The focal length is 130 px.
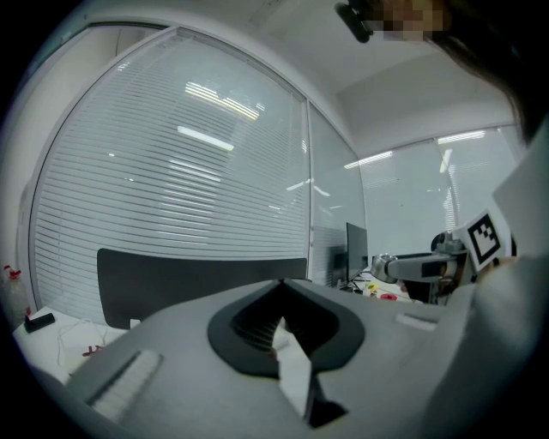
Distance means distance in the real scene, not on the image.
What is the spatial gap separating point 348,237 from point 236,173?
0.71 meters

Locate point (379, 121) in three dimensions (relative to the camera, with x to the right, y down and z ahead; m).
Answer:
(1.492, -1.376, 1.280)

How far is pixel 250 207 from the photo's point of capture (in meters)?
0.50

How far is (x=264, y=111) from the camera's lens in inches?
23.81

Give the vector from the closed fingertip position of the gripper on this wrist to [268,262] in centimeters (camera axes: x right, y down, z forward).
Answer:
(-3.3, 12.4, 37.5)

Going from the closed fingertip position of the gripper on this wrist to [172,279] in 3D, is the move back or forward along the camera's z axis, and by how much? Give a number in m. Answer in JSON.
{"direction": "forward", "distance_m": 0.167}

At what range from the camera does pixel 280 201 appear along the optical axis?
1.976 ft

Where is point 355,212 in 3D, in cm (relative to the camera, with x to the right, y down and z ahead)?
(88.2, -5.5, 128.5)

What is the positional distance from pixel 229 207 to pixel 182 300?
13.17 inches

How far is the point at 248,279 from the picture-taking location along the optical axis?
0.42m

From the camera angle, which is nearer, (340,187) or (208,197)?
(208,197)

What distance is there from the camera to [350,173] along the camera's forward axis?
132.1cm

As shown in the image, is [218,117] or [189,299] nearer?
[189,299]

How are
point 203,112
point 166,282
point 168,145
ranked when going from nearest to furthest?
point 166,282
point 168,145
point 203,112

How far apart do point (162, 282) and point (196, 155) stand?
0.41 meters

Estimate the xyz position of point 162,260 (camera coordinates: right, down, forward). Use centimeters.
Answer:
(-29.9, 11.5, 26.9)

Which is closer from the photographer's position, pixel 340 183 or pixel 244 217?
pixel 244 217

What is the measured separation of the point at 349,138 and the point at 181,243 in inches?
81.31

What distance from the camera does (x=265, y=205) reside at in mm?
549

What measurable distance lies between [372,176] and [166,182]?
6.973ft

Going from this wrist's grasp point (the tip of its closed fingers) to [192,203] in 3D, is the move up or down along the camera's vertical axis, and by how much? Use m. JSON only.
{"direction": "up", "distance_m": 0.096}

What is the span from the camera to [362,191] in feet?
5.20

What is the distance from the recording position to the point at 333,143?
1.13 m

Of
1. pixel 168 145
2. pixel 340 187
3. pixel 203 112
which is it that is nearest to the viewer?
pixel 168 145

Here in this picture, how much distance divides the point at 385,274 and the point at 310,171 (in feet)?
2.46

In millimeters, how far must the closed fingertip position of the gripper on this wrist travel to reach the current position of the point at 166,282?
360

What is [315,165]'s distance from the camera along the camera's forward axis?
0.84 metres
